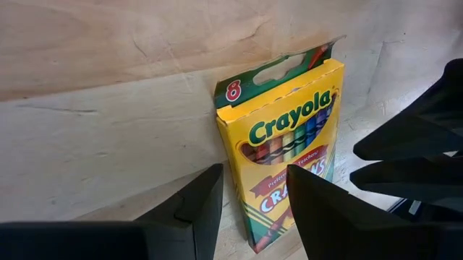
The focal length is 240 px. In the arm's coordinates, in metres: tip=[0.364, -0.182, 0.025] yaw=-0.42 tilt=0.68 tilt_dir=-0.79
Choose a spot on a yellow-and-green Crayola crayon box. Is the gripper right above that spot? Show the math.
Yellow-and-green Crayola crayon box: at (278, 114)
Where the gripper would land: (255, 172)
Error right in the image ≈ 0.012 m
Error up in the image ≈ 0.026 m
Image right, in the arm's axes = (cos(yaw), sin(yaw)) = (cos(-0.42), sin(-0.42)) = (0.913, -0.408)
Image up, in the arm's axes = (-sin(yaw), cos(yaw)) = (0.408, 0.913)
Move = error right × image right + error up × image up = 0.012 × (0.913, -0.408) + 0.026 × (0.408, 0.913) = (0.022, 0.019) m
Goal = tip + move = (0.364, -0.182) + (0.022, 0.019) = (0.386, -0.163) m
Length of the move = √(0.022² + 0.019²) = 0.029 m
Lined up (within 0.02 m)? 0.029 ≥ 0.02, so no
